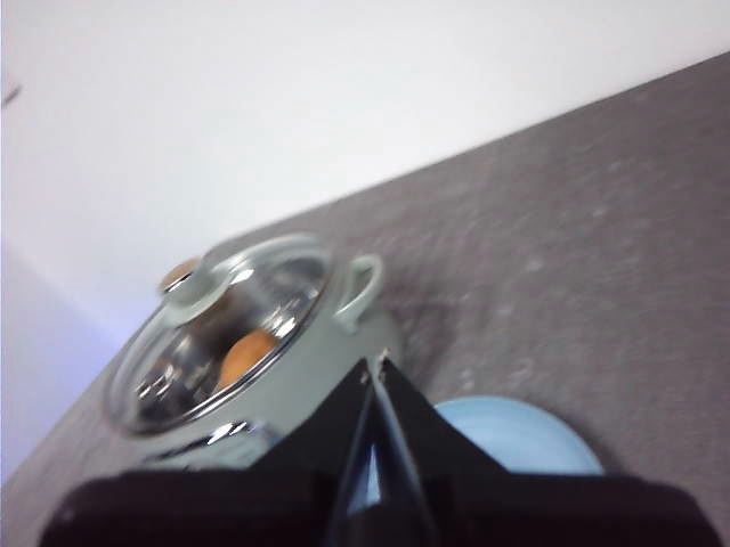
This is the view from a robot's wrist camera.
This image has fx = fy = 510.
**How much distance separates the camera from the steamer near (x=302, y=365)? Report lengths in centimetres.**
37.2 cm

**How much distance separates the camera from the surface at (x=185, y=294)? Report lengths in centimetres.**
42.2 cm

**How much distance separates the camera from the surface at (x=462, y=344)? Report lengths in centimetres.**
47.2 cm

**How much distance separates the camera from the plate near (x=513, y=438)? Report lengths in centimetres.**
36.4 cm

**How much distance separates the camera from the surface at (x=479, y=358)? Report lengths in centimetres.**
44.7 cm

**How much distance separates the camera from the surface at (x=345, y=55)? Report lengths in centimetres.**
75.8 cm

